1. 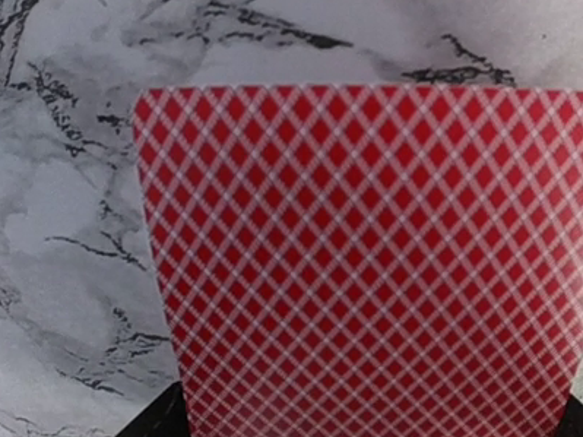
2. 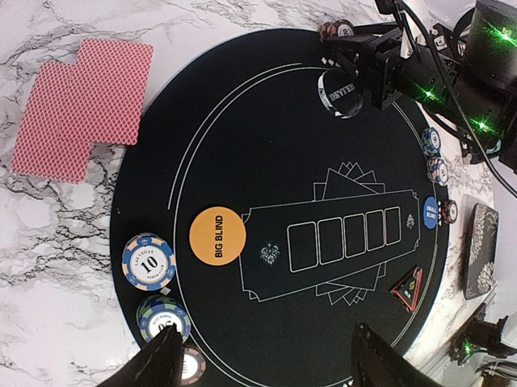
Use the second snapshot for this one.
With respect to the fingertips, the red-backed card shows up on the left side of the frame.
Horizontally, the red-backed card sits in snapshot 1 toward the right.
